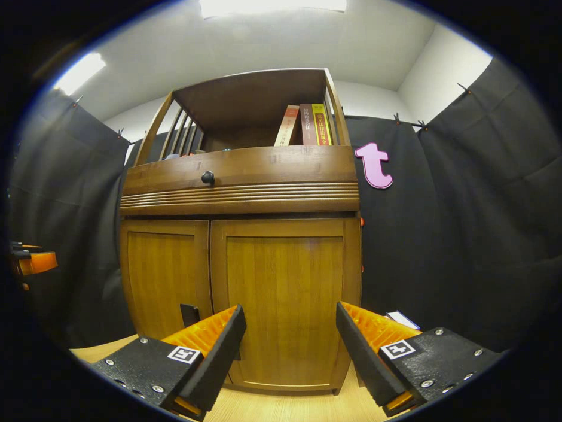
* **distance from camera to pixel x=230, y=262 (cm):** 34
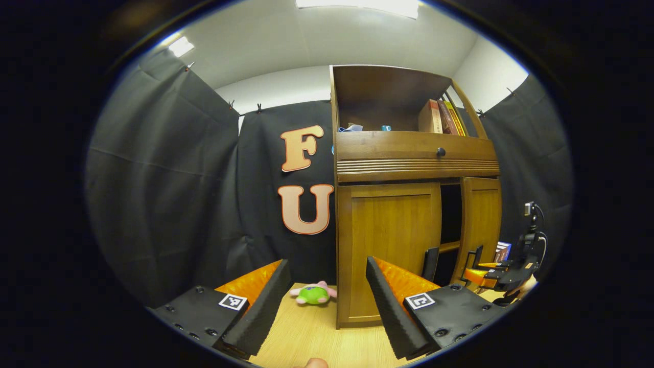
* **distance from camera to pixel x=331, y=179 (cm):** 92
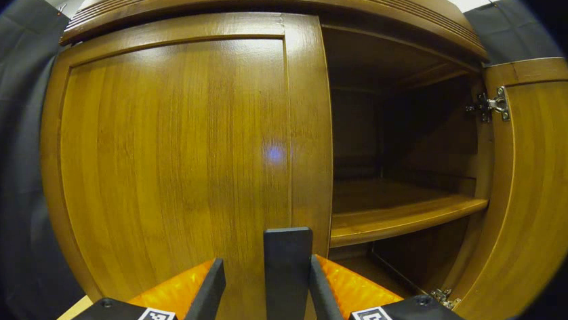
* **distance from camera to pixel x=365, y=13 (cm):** 16
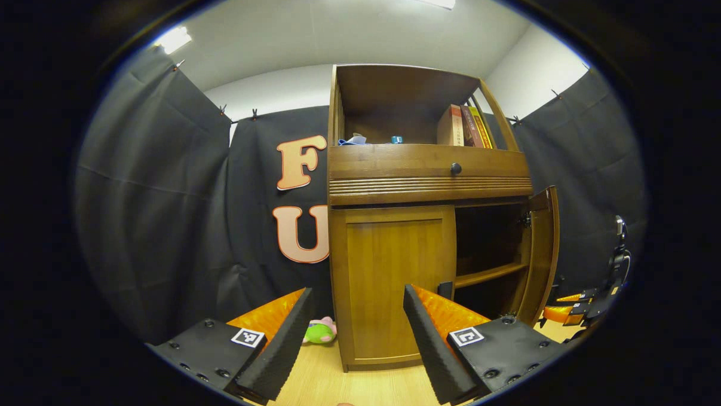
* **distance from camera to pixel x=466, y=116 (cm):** 60
